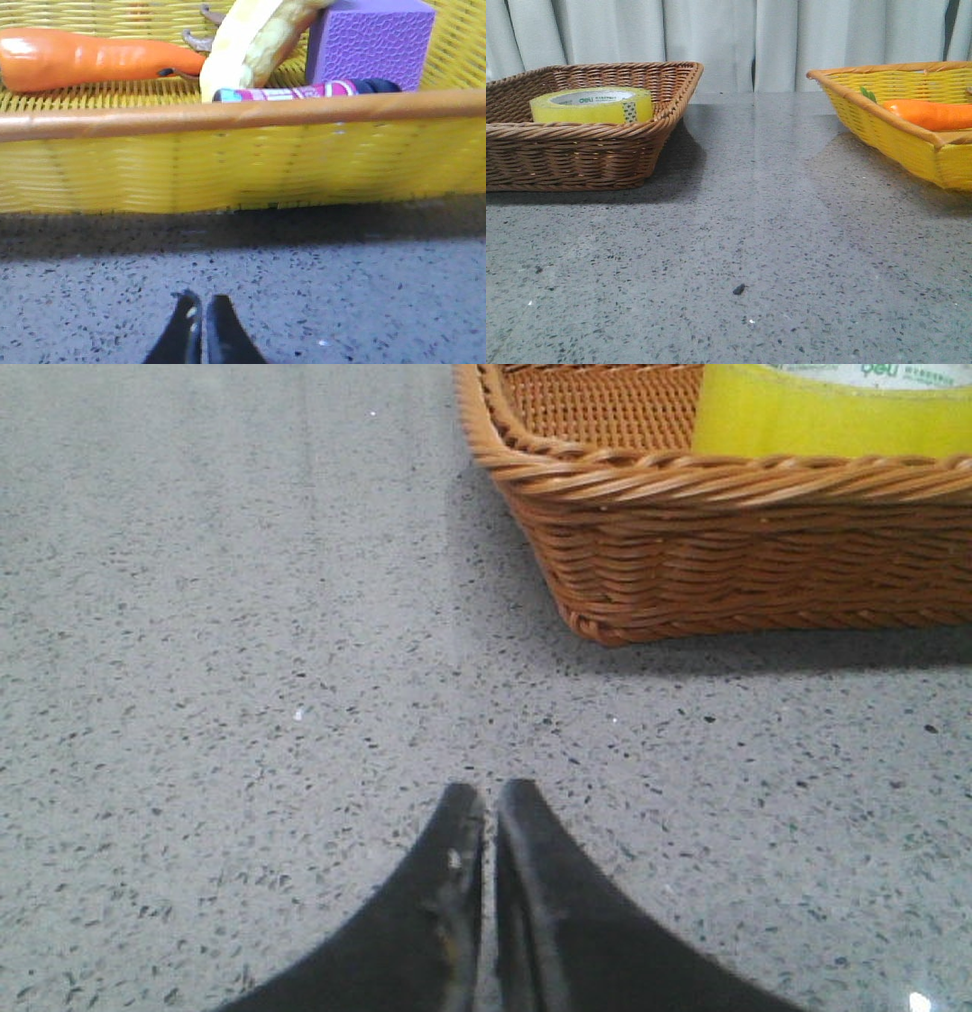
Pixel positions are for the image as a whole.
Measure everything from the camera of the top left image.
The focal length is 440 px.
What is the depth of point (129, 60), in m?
0.297
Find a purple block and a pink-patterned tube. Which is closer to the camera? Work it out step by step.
Purple block: pixel (369, 40), depth ≈ 26.5 cm
Pink-patterned tube: pixel (306, 90), depth ≈ 20.0 cm
Comparison: 20.0 < 26.5
Closer: pink-patterned tube
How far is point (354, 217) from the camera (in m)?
0.212
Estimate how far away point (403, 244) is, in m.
0.198
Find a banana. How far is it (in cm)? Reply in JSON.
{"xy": [256, 40], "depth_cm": 27.3}
